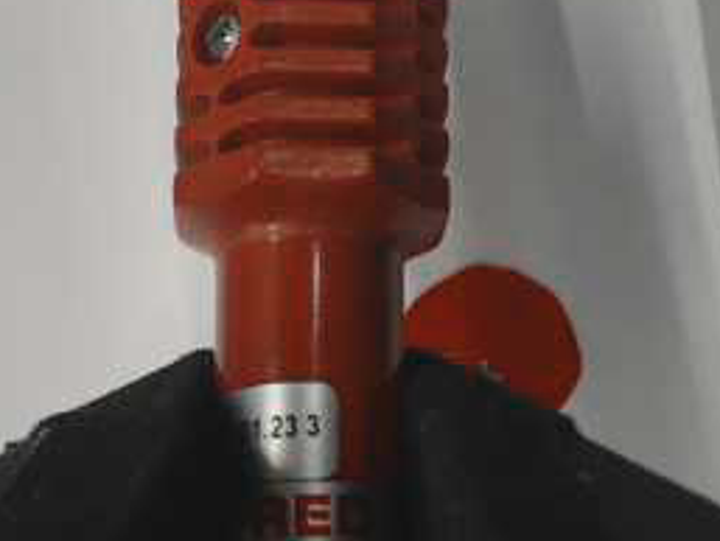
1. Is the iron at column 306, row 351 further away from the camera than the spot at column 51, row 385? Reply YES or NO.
NO
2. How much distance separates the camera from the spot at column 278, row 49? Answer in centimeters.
About 15.5 cm
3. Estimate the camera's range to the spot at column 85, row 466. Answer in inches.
About 4.5 in
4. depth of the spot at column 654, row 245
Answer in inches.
About 7.5 in
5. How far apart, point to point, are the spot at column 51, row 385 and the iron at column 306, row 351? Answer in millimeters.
About 73 mm
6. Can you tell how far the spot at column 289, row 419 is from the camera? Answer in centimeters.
About 14.9 cm
